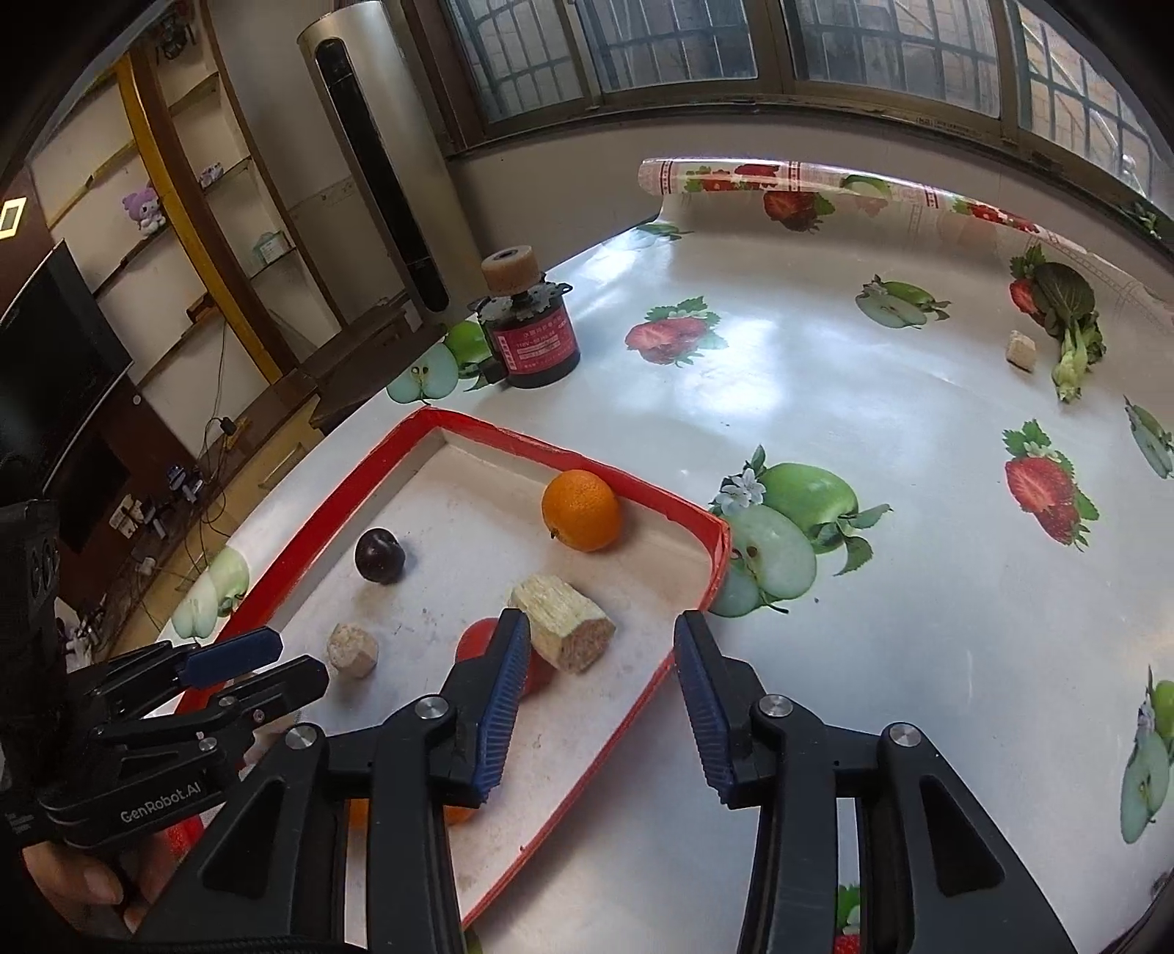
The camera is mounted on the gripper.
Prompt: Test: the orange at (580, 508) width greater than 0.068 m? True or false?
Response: False.

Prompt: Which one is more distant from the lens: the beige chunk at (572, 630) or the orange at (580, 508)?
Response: The orange.

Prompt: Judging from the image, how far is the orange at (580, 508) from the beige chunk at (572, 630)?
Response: 5.2 cm.

